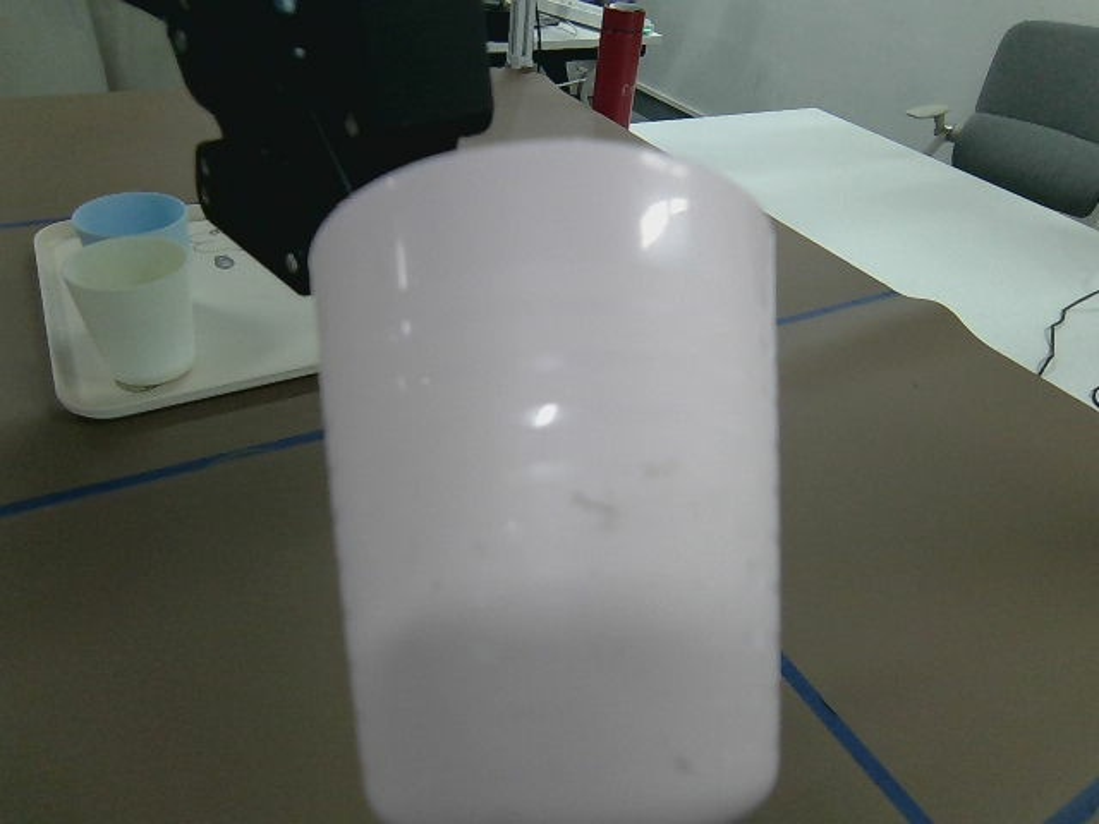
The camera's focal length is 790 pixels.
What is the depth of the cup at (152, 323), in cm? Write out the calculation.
Real size: about 10.0 cm
Opposite edges: (113, 239), (177, 376)
Size in the image = sqrt((177 - 113)^2 + (376 - 239)^2) = 151 px
Depth = focal length * real size / size in the image = 790 * 10.0 / 151 = 52.3 cm
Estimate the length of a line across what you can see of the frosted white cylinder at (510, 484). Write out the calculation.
Real size: about 7.3 cm
Opposite edges: (331, 488), (777, 479)
Size in the image = sqrt((777 - 331)^2 + (488 - 479)^2) = 446 px
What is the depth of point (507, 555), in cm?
11.1
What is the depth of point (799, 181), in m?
1.292
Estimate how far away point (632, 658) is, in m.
0.111
